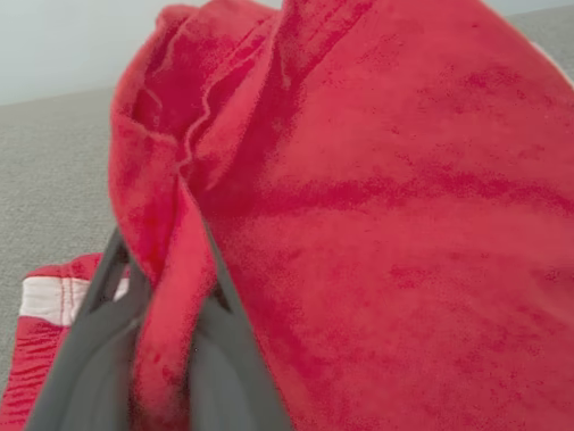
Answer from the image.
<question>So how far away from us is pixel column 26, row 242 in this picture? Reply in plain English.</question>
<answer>Pixel column 26, row 242 sits 29.7 cm from the camera.</answer>
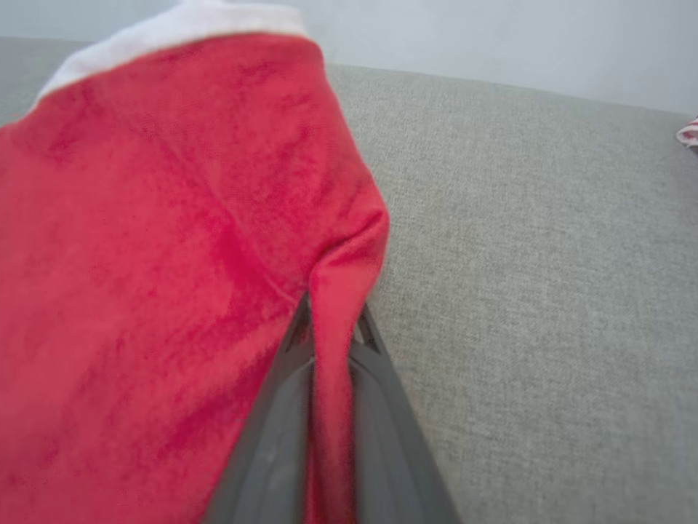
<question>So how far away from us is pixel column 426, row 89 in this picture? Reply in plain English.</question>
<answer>Pixel column 426, row 89 sits 26.4 cm from the camera.</answer>
